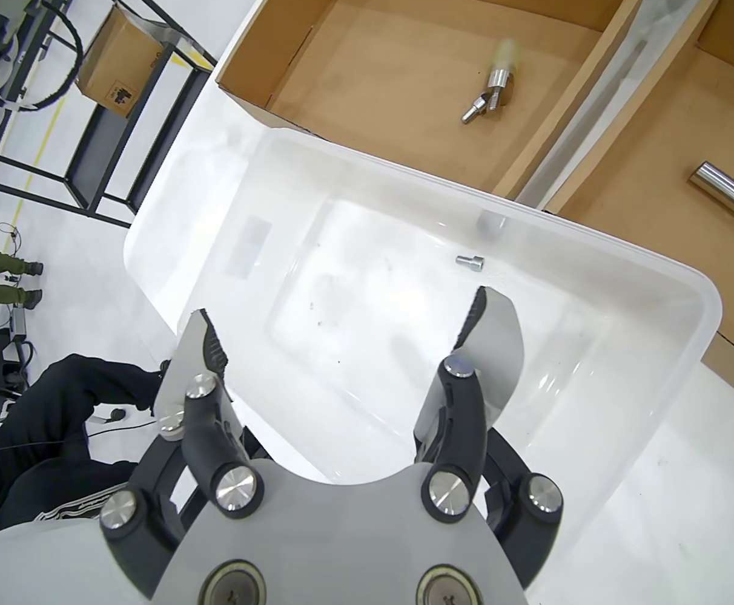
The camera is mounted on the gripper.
| farther one between the spot at pixel (62, 255) and the spot at pixel (436, 255) | spot at pixel (62, 255) |
| front-most of the spot at pixel (341, 68), the spot at pixel (586, 63) | spot at pixel (586, 63) |
| point-to-point distance the spot at pixel (62, 255)–the spot at pixel (575, 391) (centimetres) | 278.4 |
| camera-to-spot at pixel (264, 169) distance (centimetres) | 33.7 |
